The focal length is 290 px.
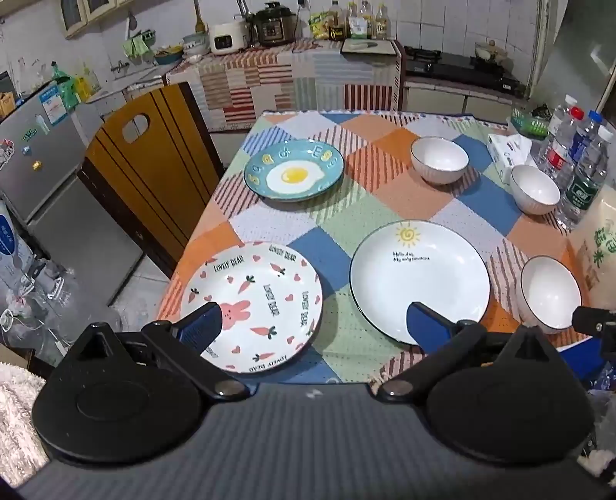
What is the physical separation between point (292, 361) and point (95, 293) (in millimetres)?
1331

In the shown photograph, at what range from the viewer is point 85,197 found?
3.465 feet

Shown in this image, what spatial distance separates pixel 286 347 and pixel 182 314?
6.05 inches

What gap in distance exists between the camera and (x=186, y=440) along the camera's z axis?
0.04 meters

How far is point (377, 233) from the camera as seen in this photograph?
42.7 centimetres

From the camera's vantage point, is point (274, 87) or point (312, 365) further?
point (274, 87)

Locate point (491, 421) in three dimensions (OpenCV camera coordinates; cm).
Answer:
(3.7, 3.8, 4.2)

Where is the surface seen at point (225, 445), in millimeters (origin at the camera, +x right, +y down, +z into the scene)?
(-16, 39, 42)

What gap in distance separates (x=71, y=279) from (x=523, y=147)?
5.496 ft

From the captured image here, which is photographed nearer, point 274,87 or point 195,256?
point 195,256

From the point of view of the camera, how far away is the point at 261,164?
591mm

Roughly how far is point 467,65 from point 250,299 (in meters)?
1.68

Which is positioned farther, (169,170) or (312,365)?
(169,170)

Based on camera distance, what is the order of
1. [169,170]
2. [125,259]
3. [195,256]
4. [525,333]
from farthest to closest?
[125,259] → [169,170] → [195,256] → [525,333]

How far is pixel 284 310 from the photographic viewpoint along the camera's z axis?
38.4 centimetres

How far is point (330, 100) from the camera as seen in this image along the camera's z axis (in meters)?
1.41

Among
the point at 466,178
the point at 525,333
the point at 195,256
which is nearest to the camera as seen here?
the point at 525,333

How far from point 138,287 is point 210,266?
4.165 feet

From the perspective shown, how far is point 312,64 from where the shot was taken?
1.26 meters

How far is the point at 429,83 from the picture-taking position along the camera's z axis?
1.25m

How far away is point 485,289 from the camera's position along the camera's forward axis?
0.34 metres

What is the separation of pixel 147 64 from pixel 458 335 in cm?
242.9

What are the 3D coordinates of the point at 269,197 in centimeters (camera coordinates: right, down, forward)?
(-7.6, -7.6, 50.6)
